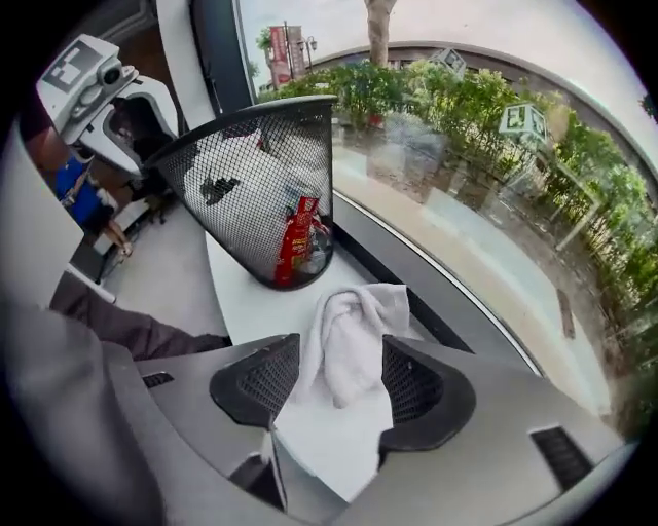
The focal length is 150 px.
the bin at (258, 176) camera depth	146 mm
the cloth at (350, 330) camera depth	207 mm
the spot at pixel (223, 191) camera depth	141 mm
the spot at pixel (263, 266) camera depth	231 mm
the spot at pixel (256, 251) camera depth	207 mm
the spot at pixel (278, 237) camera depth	201 mm
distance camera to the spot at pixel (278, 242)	206 mm
